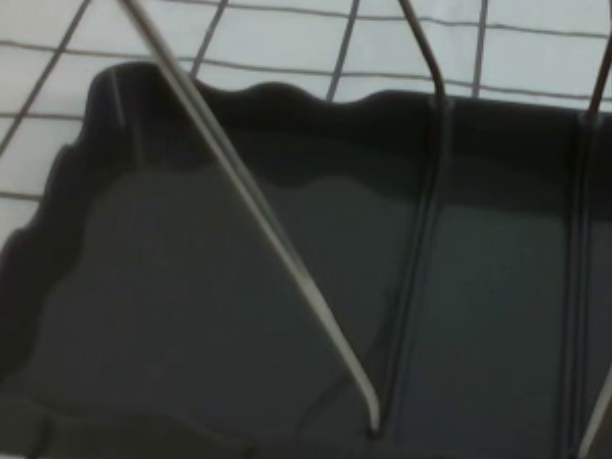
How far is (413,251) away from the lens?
0.364 metres

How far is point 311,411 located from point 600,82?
0.177 meters

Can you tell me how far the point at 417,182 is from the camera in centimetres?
38.7

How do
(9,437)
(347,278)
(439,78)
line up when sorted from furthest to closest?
(439,78) > (347,278) > (9,437)

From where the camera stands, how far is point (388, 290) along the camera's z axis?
35.3 centimetres

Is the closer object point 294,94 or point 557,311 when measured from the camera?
point 557,311

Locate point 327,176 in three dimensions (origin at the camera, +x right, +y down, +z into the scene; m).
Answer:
(0.007, -0.017, 0.390)

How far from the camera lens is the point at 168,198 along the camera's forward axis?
383 millimetres

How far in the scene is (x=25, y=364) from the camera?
33.4 cm

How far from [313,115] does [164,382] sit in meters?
0.114

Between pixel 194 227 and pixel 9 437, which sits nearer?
pixel 9 437

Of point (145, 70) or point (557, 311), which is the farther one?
point (145, 70)

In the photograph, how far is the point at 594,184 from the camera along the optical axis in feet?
1.243

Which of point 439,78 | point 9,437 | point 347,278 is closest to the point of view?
point 9,437

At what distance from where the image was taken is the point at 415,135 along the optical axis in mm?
394

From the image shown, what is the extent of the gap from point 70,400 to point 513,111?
0.527ft

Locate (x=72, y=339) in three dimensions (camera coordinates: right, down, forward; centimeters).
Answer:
(-6.2, 3.0, 34.0)

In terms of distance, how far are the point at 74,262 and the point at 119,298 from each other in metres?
0.020

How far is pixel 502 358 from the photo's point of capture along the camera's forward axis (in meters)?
0.333

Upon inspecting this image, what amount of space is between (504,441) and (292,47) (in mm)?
188

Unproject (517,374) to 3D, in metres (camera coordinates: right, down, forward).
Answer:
(0.057, 0.039, 0.329)

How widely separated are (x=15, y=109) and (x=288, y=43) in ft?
0.320

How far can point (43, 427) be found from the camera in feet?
0.995
